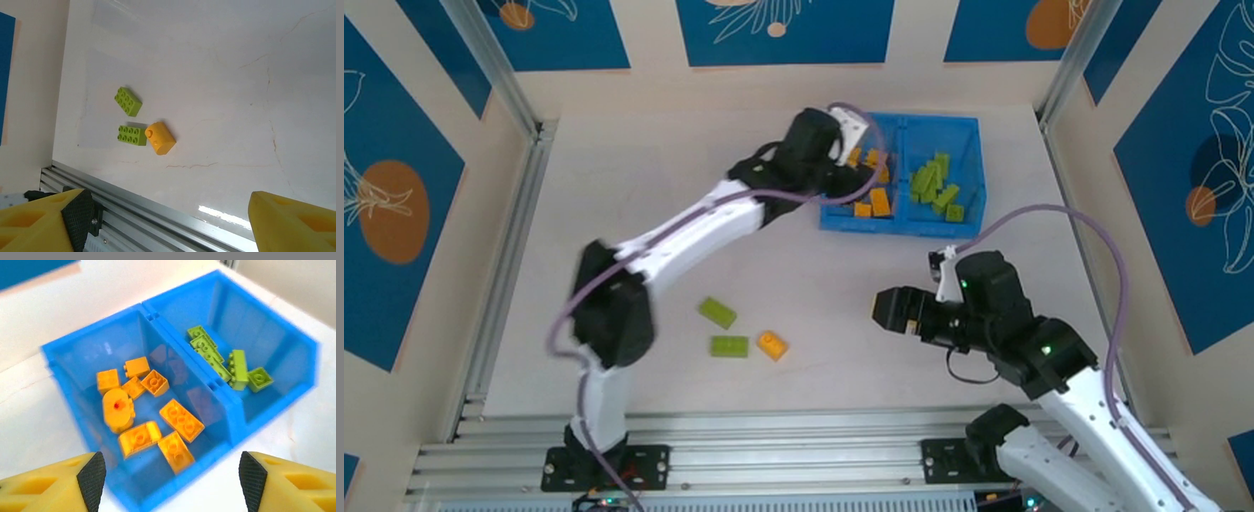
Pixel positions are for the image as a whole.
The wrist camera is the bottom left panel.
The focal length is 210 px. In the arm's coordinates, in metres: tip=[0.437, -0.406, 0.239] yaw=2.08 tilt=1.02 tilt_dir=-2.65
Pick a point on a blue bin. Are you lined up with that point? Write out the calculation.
Blue bin: pixel (53, 353)
Going straight down, the gripper lands at: (170, 494)
Gap right in the image ≈ -0.149 m
Gap up in the image ≈ 0.158 m
Image right, in the arm's axes = (cos(yaw), sin(yaw)) = (cos(2.08), sin(2.08)) = (-0.487, 0.873)
Image up, in the arm's axes = (-sin(yaw), cos(yaw)) = (-0.873, -0.487)
Move = gap right × image right + gap up × image up = -0.149 × (-0.487, 0.873) + 0.158 × (-0.873, -0.487) = (-0.065, -0.207) m
Goal = tip + move = (0.437, -0.406) + (-0.065, -0.207) = (0.372, -0.613) m
Distance to move = √((-0.065)² + (-0.207)²) = 0.217 m
Lined up (within 0.02 m)? 0.217 ≥ 0.02, so no
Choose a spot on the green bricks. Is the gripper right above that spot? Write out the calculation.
Green bricks: pixel (238, 367)
Going straight down, the gripper lands at: (170, 494)
Gap right in the image ≈ 0.116 m
Gap up in the image ≈ 0.187 m
Image right, in the arm's axes = (cos(yaw), sin(yaw)) = (cos(2.08), sin(2.08)) = (-0.487, 0.873)
Image up, in the arm's axes = (-sin(yaw), cos(yaw)) = (-0.873, -0.487)
Move = gap right × image right + gap up × image up = 0.116 × (-0.487, 0.873) + 0.187 × (-0.873, -0.487) = (-0.220, 0.010) m
Goal = tip + move = (0.437, -0.406) + (-0.220, 0.010) = (0.217, -0.396) m
Distance to move = √((-0.220)² + 0.010²) = 0.220 m
Lined up (within 0.02 m)? 0.220 ≥ 0.02, so no
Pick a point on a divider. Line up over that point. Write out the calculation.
Divider: pixel (172, 354)
Going straight down, the gripper lands at: (170, 494)
Gap right in the image ≈ 0.005 m
Gap up in the image ≈ 0.163 m
Image right, in the arm's axes = (cos(yaw), sin(yaw)) = (cos(2.08), sin(2.08)) = (-0.487, 0.873)
Image up, in the arm's axes = (-sin(yaw), cos(yaw)) = (-0.873, -0.487)
Move = gap right × image right + gap up × image up = 0.005 × (-0.487, 0.873) + 0.163 × (-0.873, -0.487) = (-0.145, -0.075) m
Goal = tip + move = (0.437, -0.406) + (-0.145, -0.075) = (0.292, -0.481) m
Distance to move = √((-0.145)² + (-0.075)²) = 0.163 m
Lined up already (within 0.02 m)? 0.163 ≥ 0.02, so no
